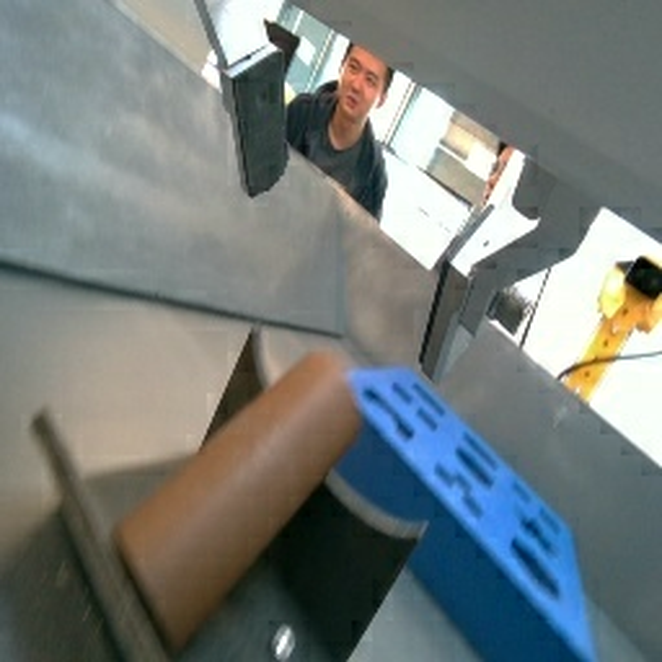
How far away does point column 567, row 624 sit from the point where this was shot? The camera is 26.3cm from point column 567, row 624.
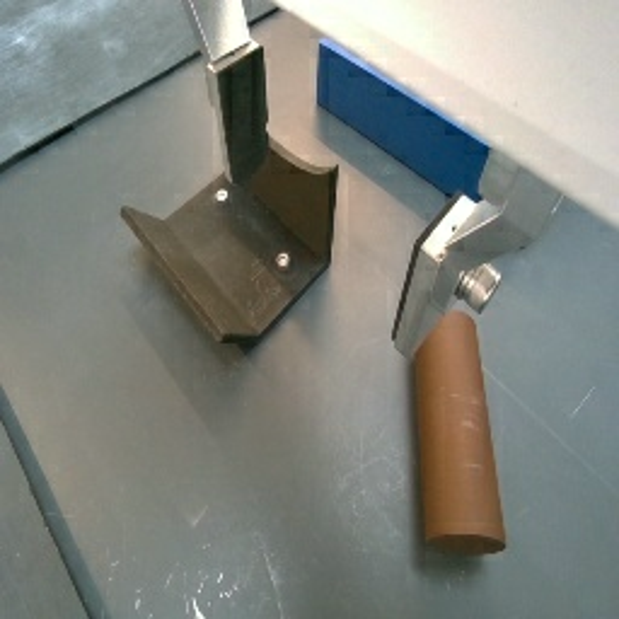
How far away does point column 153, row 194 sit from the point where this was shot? The camera is 33.7cm from point column 153, row 194.
